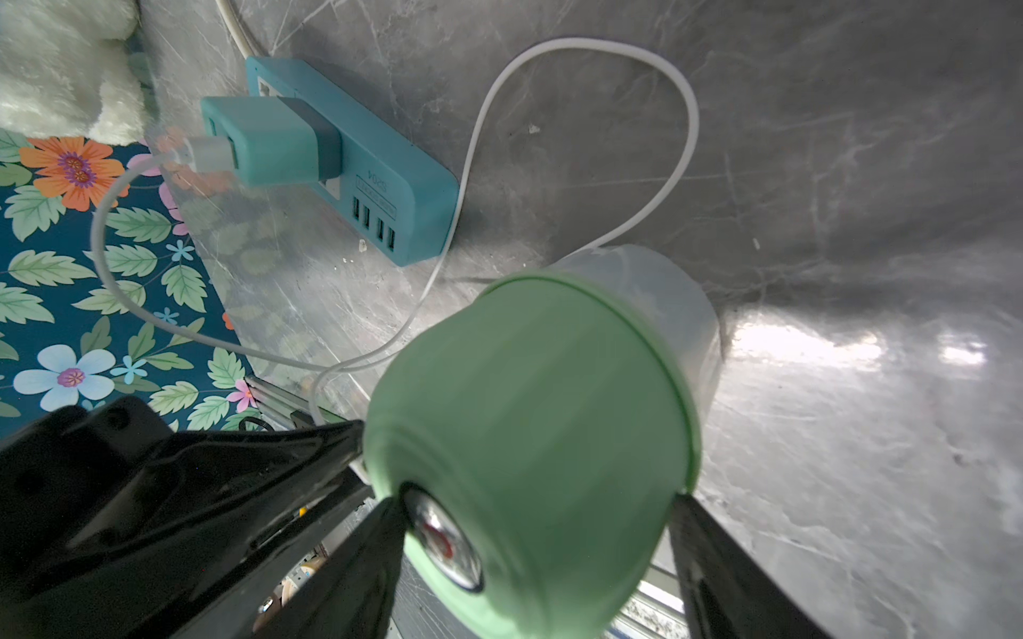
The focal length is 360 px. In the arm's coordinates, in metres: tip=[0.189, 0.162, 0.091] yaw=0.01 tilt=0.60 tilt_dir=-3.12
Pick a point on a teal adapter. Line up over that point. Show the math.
Teal adapter: at (303, 136)
Where the gripper would land: (530, 515)
Error right in the image ≈ -0.165 m
Error up in the image ≈ 0.081 m
Image right, in the arm's axes = (cos(yaw), sin(yaw)) = (cos(0.01), sin(0.01)) = (1.000, 0.010)
Image up, in the arm's axes = (-sin(yaw), cos(yaw)) = (-0.010, 1.000)
Move = error right * image right + error up * image up = -0.165 * (1.000, 0.010) + 0.081 * (-0.010, 1.000) = (-0.166, 0.079) m
Target = tip + move = (0.189, 0.162) + (-0.166, 0.079) = (0.023, 0.241) m
Length of the move = sqrt((-0.166)^2 + 0.079^2) = 0.184 m
Lined up before moving (within 0.02 m)? 0.184 >= 0.02, so no
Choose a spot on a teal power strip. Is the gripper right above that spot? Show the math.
Teal power strip: at (392, 194)
Where the gripper would land: (530, 515)
Error right in the image ≈ -0.123 m
Error up in the image ≈ 0.057 m
Image right, in the arm's axes = (cos(yaw), sin(yaw)) = (cos(0.01), sin(0.01)) = (1.000, 0.010)
Image up, in the arm's axes = (-sin(yaw), cos(yaw)) = (-0.010, 1.000)
Move = error right * image right + error up * image up = -0.123 * (1.000, 0.010) + 0.057 * (-0.010, 1.000) = (-0.124, 0.056) m
Target = tip + move = (0.189, 0.162) + (-0.124, 0.056) = (0.065, 0.218) m
Length of the move = sqrt((-0.124)^2 + 0.056^2) = 0.136 m
Lined up (within 0.02 m)? 0.136 >= 0.02, so no
